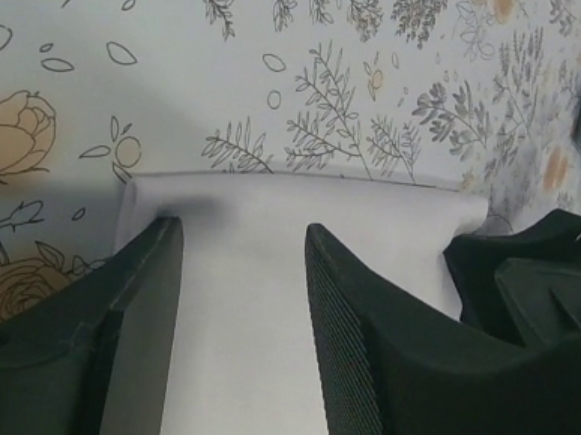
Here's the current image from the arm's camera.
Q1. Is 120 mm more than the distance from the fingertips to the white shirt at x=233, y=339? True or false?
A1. True

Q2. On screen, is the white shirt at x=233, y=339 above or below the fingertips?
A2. Below

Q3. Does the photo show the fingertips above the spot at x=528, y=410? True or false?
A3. True

